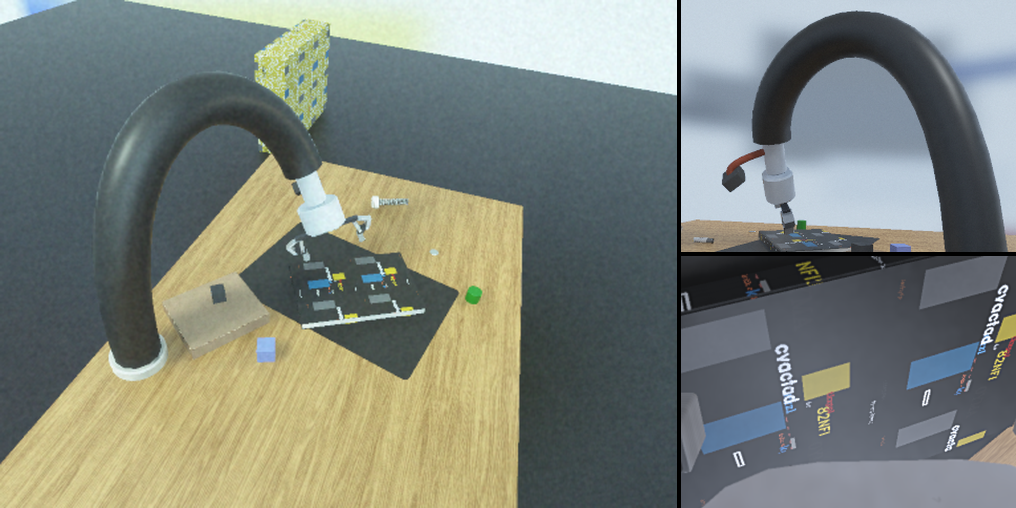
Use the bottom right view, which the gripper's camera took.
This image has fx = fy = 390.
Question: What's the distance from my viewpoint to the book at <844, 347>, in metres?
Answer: 0.171 metres.

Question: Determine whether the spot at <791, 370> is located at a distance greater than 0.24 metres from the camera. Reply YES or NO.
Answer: NO.

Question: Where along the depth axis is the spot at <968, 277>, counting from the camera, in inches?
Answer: 6.8 inches.

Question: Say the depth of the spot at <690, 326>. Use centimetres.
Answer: 13.3 centimetres.

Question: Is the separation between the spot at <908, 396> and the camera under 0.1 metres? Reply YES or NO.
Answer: NO.

